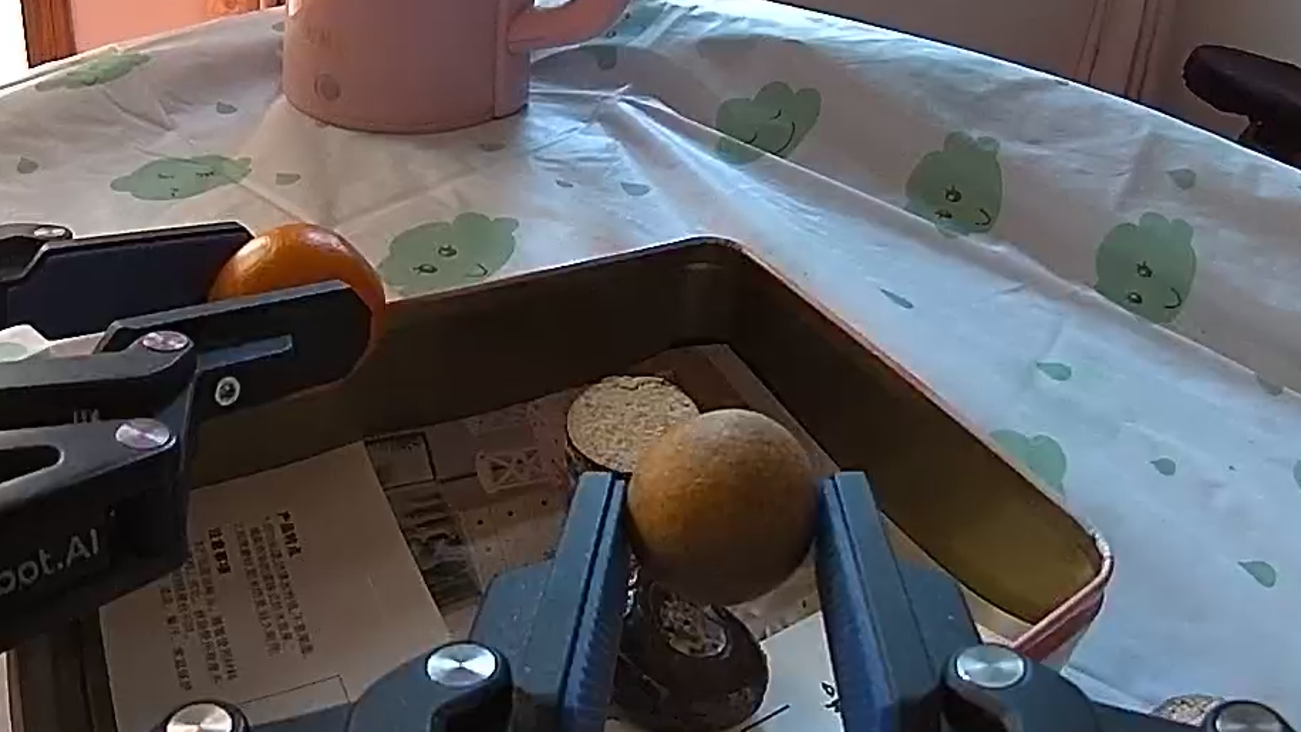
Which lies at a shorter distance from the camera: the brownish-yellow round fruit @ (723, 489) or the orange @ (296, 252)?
The brownish-yellow round fruit.
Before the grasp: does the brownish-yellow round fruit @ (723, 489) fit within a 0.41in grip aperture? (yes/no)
No.
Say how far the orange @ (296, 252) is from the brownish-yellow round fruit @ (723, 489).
Approximately 3.9in.
